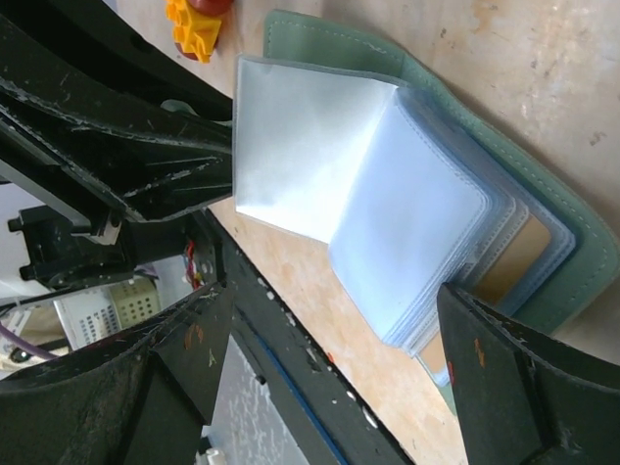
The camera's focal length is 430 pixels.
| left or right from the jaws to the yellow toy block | left |
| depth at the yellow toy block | 257 millimetres |
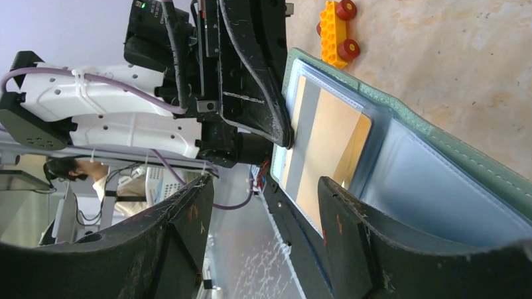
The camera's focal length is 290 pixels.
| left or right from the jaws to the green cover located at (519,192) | right |
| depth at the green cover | 88 millimetres |
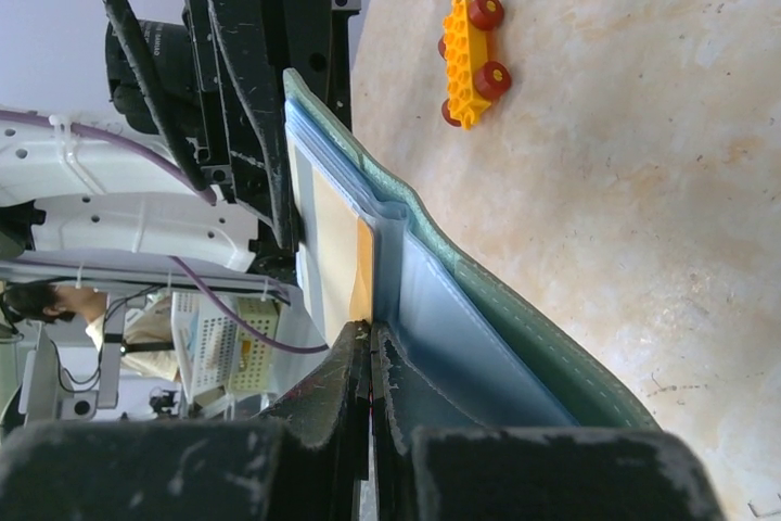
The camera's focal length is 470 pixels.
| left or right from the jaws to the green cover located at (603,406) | right |
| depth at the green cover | 86 millimetres |
